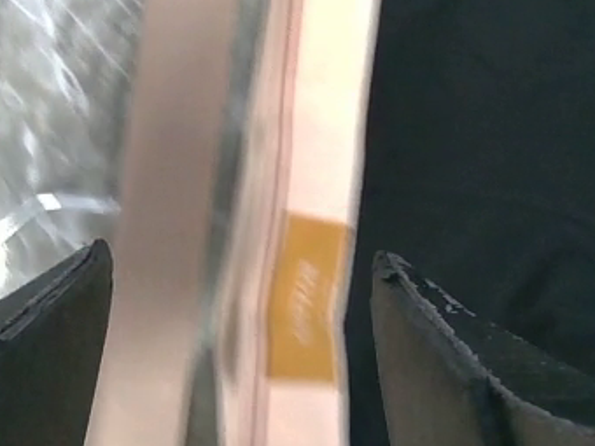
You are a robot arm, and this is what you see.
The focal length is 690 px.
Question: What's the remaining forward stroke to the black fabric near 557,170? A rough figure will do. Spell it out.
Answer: Nine centimetres

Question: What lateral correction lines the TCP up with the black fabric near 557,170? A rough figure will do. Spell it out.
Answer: Right: eleven centimetres

